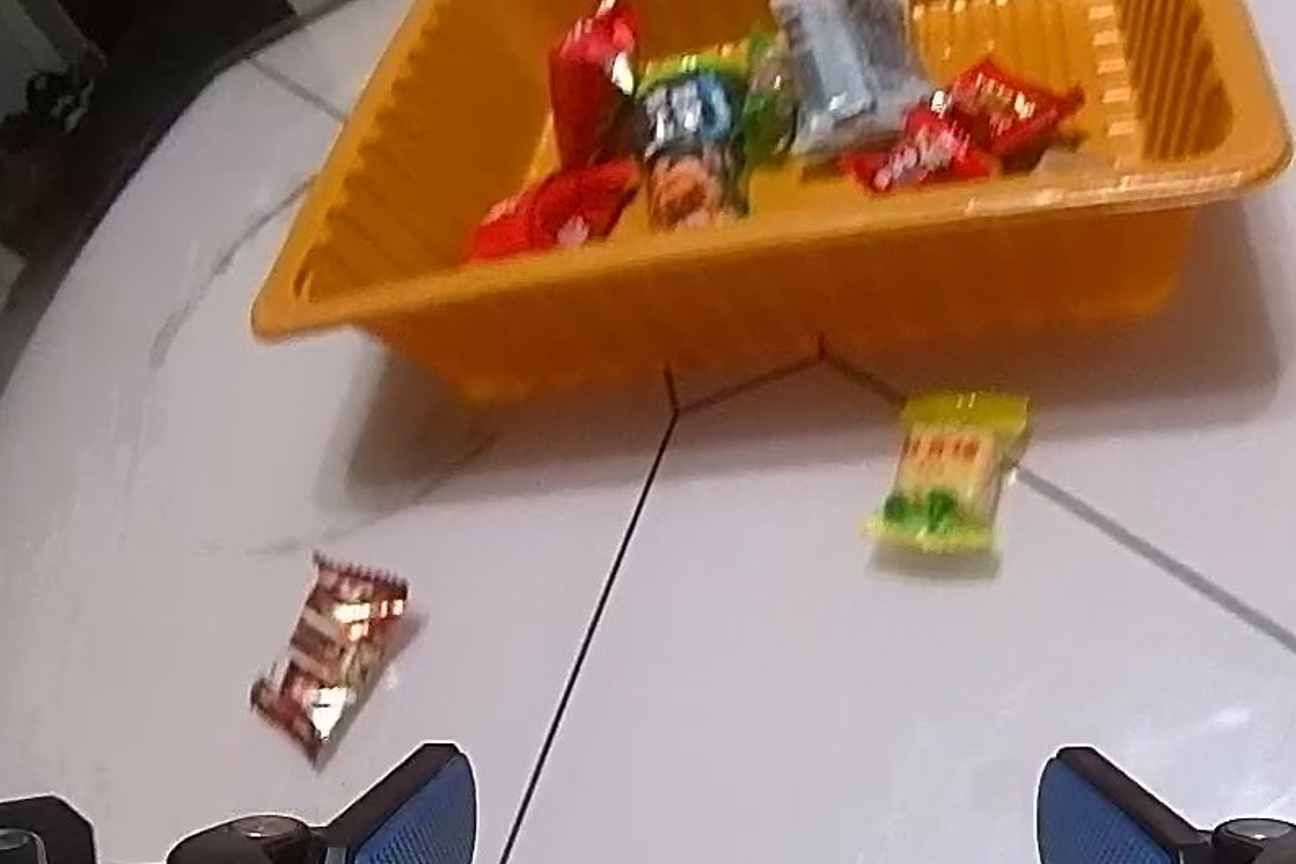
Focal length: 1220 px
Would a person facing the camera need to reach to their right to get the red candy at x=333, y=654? yes
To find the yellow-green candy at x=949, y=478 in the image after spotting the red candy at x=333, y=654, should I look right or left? right
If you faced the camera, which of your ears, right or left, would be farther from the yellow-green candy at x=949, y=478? right
